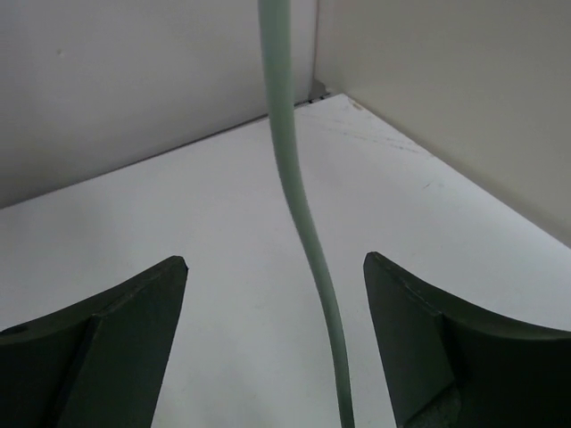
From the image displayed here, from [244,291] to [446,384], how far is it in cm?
34.4

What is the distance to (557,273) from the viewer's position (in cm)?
41.3

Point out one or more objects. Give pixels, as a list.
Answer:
- cable [299,196]

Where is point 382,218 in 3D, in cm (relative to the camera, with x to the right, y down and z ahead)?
(12.9, 0.2, 47.9)

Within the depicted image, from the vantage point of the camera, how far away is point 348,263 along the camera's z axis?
0.428 m

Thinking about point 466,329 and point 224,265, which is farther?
point 224,265

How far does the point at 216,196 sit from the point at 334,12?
0.426 meters

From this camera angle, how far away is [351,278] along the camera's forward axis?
41.3cm

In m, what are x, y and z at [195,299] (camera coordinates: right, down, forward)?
(-0.103, 0.093, 0.397)

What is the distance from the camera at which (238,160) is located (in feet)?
1.879

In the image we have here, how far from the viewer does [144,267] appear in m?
0.429

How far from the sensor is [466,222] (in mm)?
471

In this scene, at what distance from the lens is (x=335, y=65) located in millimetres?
710

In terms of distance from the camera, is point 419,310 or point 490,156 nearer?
point 419,310

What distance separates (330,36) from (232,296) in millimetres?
554

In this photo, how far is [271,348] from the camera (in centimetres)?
35.7

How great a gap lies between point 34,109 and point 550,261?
2.434ft

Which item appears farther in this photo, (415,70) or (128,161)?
(128,161)
